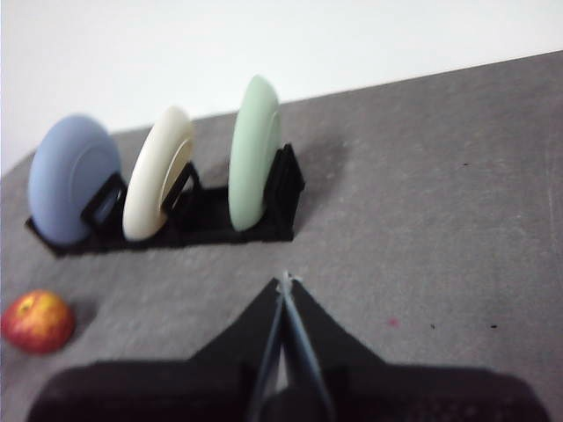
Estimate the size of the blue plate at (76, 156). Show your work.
True span ≈ 17.3 cm
Opposite edges: (41, 234), (97, 122)
Span in the image = √((97 − 41)² + (234 − 122)²) = 125 px
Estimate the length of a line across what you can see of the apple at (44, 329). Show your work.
True span ≈ 7.6 cm
Opposite edges: (15, 300), (61, 346)
Span in the image = √((61 − 15)² + (346 − 300)²) = 65 px
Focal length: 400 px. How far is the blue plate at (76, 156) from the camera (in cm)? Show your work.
Depth = focal length × true span ÷ span in the image = 400 × 17.3 ÷ 125 = 55.4 cm
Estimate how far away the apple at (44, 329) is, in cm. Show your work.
Depth = focal length × true span ÷ span in the image = 400 × 7.6 ÷ 65 = 46.8 cm
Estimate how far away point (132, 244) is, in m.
0.58
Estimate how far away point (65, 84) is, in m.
0.90
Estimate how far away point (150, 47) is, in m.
0.80
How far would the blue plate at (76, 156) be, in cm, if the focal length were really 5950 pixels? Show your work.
Depth = focal length × true span ÷ span in the image = 5950 × 17.3 ÷ 125 = 823.5 cm
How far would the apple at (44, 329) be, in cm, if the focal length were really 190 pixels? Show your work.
Depth = focal length × true span ÷ span in the image = 190 × 7.6 ÷ 65 = 22.2 cm
